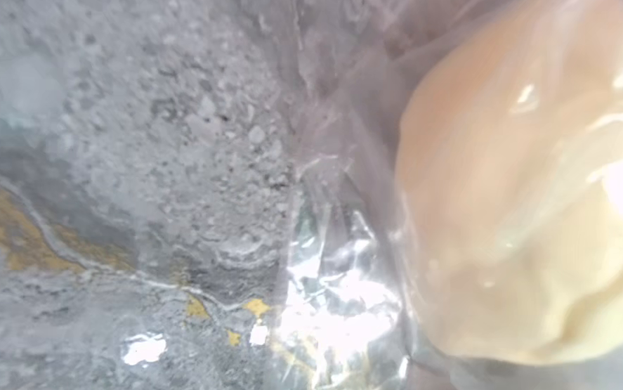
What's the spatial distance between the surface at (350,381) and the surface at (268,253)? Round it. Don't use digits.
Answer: two inches
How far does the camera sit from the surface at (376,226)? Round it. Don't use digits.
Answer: five inches
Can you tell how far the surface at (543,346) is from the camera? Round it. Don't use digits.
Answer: four inches
